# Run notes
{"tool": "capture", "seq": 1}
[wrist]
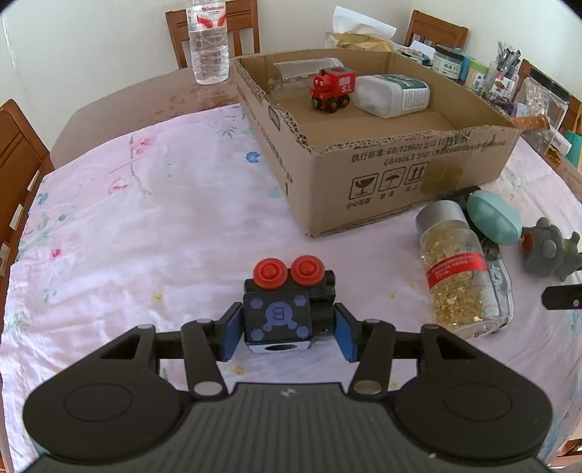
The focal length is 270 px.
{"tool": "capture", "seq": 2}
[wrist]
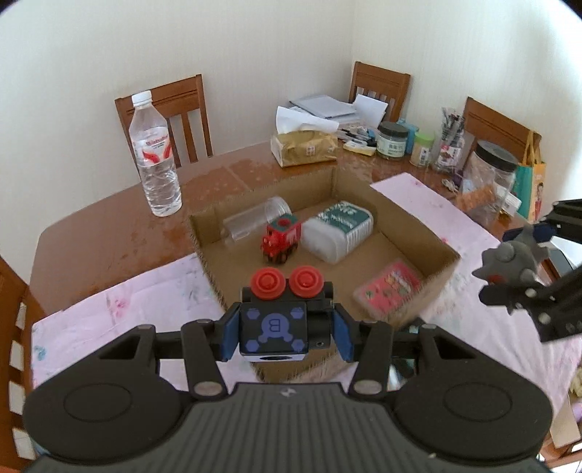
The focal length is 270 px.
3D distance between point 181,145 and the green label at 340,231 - 1.032 m
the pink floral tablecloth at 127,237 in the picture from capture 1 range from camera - 0.194 m
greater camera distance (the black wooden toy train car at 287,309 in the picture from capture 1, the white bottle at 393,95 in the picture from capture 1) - the white bottle
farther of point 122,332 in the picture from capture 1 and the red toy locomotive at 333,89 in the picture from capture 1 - the red toy locomotive at 333,89 in the picture from capture 1
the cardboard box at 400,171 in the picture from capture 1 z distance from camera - 0.167 m
